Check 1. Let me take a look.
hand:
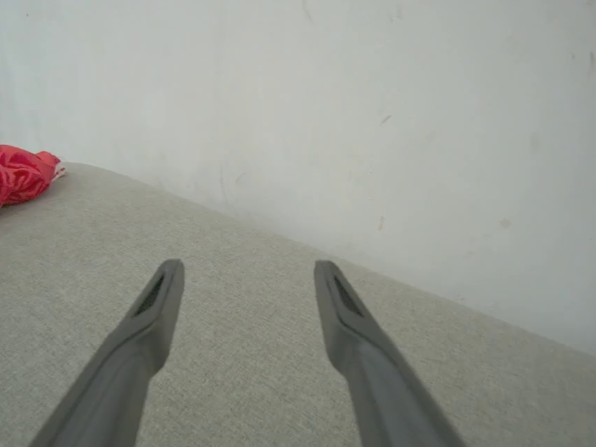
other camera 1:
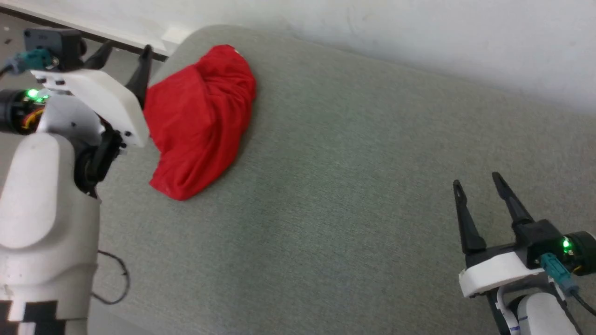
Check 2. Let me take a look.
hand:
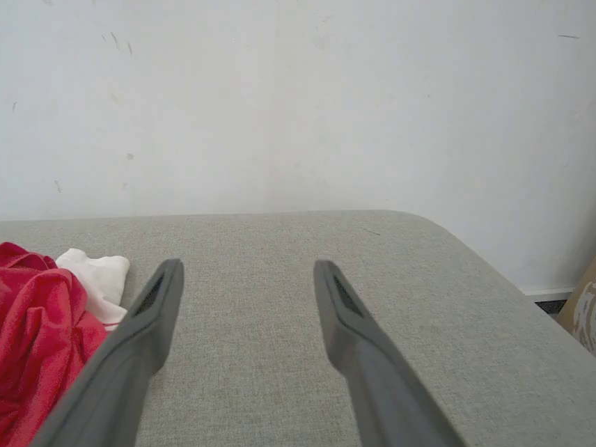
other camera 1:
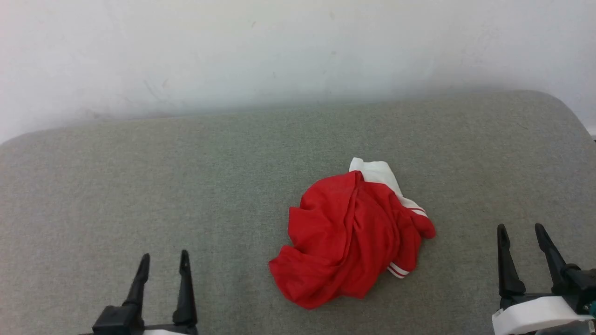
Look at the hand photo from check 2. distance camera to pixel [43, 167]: 0.485 metres.
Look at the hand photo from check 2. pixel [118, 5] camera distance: 0.407 metres.
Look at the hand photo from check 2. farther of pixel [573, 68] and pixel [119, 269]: Pixel [573, 68].
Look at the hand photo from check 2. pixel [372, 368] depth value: 0.074 metres.
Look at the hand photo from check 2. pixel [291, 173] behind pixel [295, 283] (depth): 0.261 metres.
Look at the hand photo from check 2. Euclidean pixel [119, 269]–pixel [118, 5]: 0.351 metres.
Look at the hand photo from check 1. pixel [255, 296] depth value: 0.272 metres.
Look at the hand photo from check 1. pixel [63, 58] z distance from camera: 0.630 metres.
